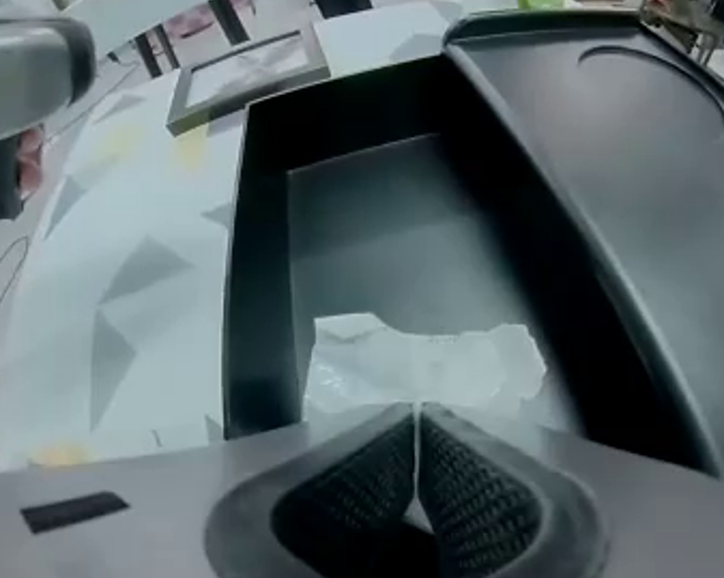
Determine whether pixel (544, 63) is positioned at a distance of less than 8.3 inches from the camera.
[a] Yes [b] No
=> a
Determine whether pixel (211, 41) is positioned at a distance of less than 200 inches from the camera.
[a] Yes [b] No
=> a
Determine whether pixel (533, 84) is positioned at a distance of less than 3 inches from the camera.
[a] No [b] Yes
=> a
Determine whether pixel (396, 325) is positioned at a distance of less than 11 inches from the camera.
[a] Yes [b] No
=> a
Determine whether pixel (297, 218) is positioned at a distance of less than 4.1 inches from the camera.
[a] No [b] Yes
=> a
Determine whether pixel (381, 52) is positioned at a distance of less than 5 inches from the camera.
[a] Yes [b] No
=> b
